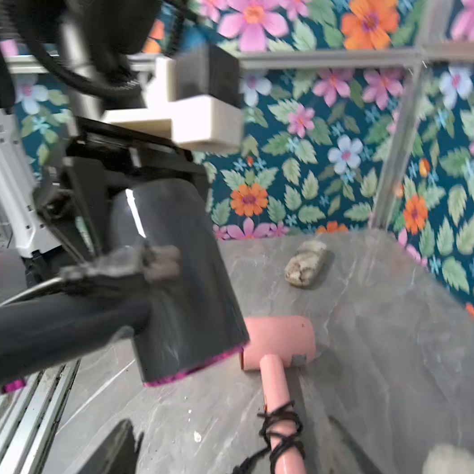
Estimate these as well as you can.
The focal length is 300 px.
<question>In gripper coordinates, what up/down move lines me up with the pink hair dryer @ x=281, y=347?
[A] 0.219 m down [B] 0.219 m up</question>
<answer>[A]</answer>
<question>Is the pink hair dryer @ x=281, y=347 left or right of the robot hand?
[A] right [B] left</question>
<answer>[A]</answer>
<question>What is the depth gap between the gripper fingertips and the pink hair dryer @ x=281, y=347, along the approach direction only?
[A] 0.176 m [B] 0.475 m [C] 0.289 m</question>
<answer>[C]</answer>
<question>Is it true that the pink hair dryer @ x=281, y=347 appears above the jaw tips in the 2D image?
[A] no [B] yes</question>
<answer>[B]</answer>
